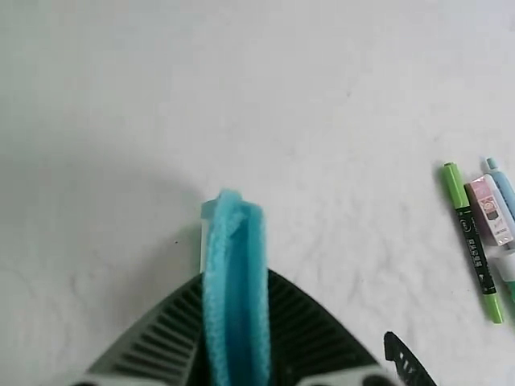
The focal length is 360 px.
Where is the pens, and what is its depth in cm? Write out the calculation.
Pixel: (474, 242)
Opposite edges: (447, 163), (499, 322)
Span in pixels = √((499 - 447)² + (322 - 163)²) = 167 px
True span ≈ 13.4 cm
Depth = focal length × true span / span in pixels = 360 × 13.4 / 167 = 28.9 cm
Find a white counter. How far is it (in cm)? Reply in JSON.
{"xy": [242, 96], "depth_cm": 30.5}
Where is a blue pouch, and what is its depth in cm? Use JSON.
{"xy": [235, 266], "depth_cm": 10.6}
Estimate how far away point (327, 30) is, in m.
0.316
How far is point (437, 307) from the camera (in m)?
0.295
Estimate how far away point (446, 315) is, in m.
0.294
